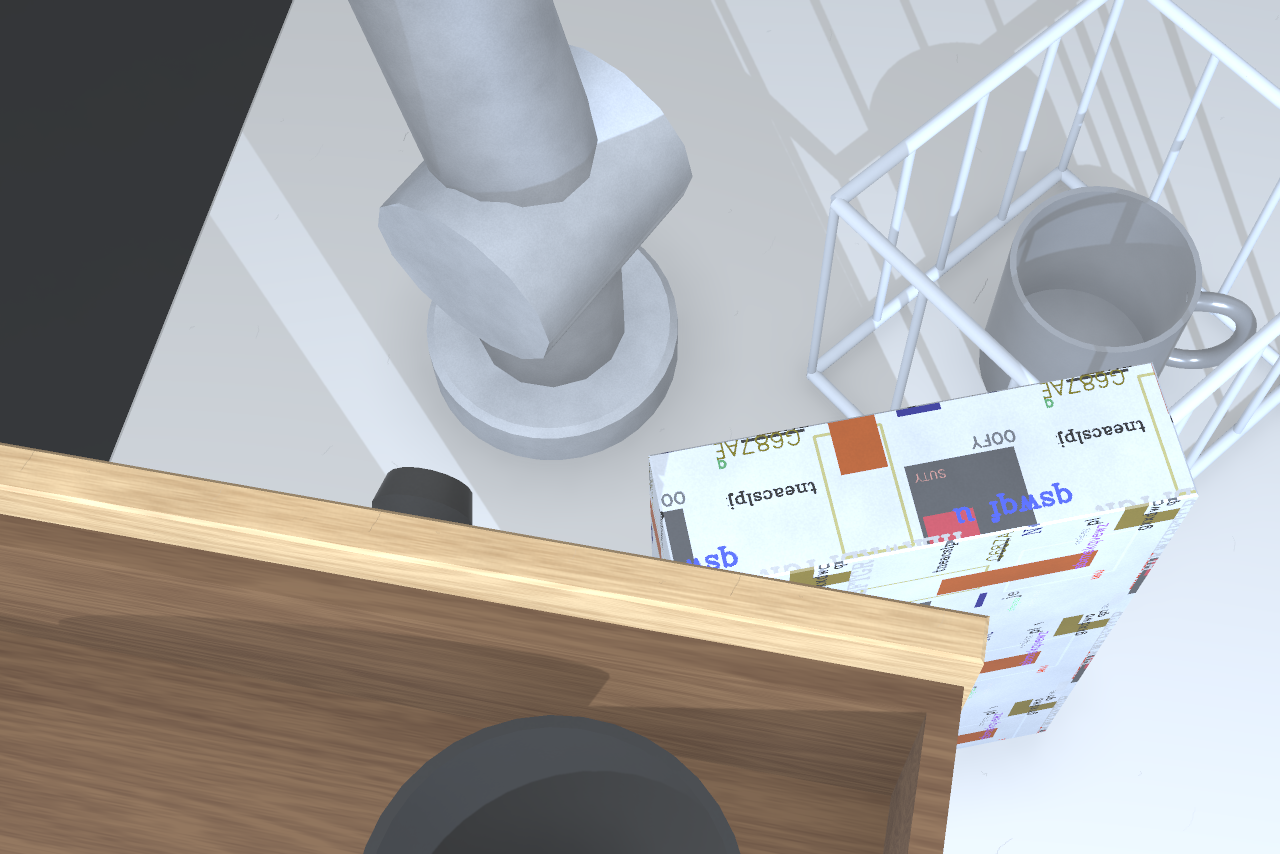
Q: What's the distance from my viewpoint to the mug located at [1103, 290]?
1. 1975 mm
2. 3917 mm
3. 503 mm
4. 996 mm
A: 4
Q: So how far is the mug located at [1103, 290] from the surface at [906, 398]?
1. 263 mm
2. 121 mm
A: 2
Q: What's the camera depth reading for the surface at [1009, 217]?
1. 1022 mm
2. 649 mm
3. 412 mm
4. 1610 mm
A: 1
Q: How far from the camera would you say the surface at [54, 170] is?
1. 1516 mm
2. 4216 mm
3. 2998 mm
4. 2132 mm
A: 4
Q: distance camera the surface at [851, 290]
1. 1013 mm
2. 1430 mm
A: 1
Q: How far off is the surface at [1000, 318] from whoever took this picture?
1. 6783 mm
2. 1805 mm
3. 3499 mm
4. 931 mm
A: 4
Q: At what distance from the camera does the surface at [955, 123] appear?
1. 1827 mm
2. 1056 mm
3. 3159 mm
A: 2
